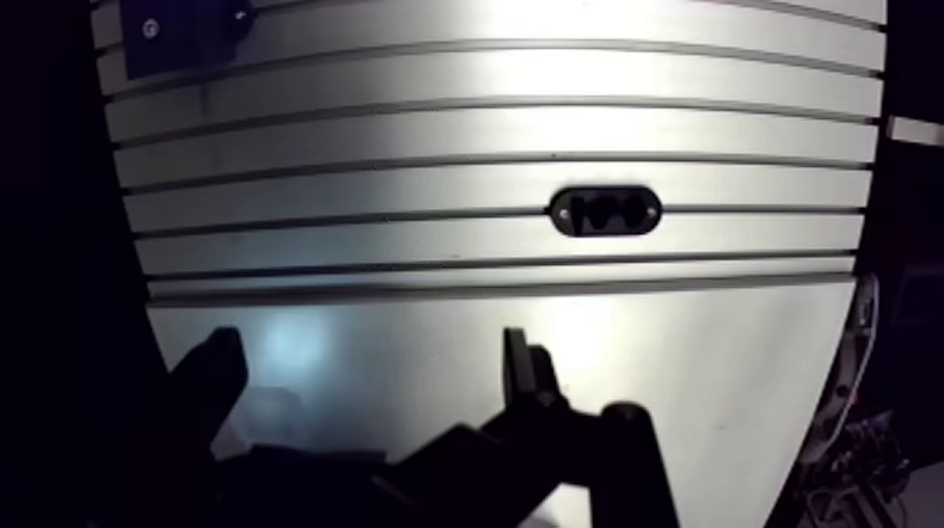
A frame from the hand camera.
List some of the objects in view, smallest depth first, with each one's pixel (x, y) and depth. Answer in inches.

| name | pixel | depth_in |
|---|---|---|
| dark blue mounting plate | [159, 35] | 13.6 |
| black oval plastic part | [590, 211] | 18.4 |

